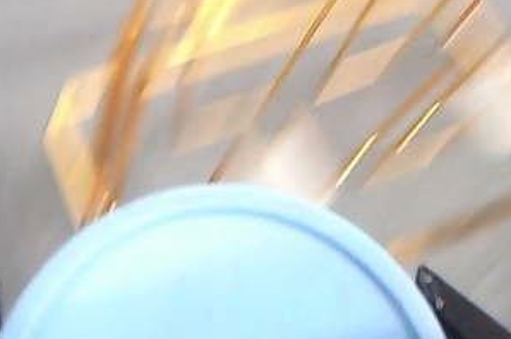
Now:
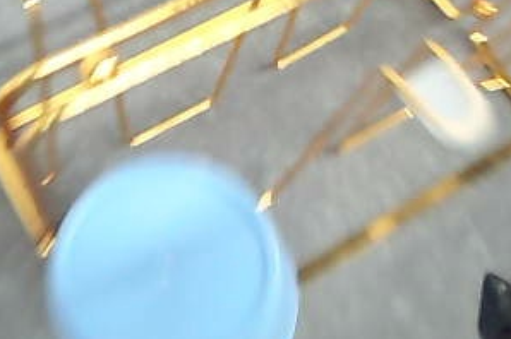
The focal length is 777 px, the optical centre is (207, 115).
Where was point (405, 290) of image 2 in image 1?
hidden
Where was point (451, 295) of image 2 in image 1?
hidden
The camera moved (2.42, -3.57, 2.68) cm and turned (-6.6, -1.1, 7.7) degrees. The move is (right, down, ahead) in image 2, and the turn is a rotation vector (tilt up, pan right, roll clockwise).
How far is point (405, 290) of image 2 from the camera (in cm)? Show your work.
Match in image 1: hidden, so can't triangulate
Depth by eye ≈ 34.9 cm
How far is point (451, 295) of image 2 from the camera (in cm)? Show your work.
Match in image 1: hidden, so can't triangulate
Depth by eye ≈ 35.0 cm
